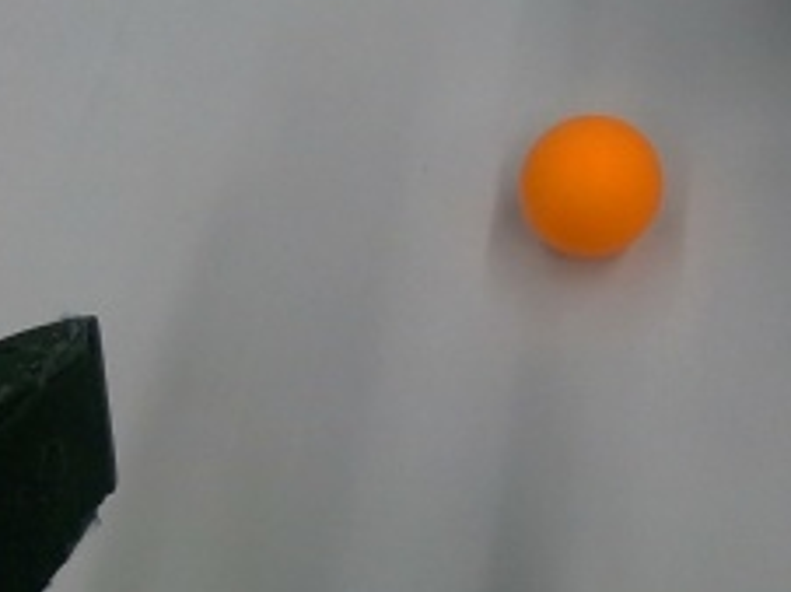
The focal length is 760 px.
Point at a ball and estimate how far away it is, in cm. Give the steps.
Pixel: (593, 187)
Opposite edges: (539, 238), (642, 134)
Size in the image = √((642 - 539)² + (238 - 134)²) = 146 px
Actual size ≈ 4.0 cm
Distance = focal length × actual size / size in the image = 760 × 4.0 / 146 = 20.8 cm
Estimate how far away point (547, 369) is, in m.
0.23
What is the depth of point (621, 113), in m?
0.25
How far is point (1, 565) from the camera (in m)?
0.07
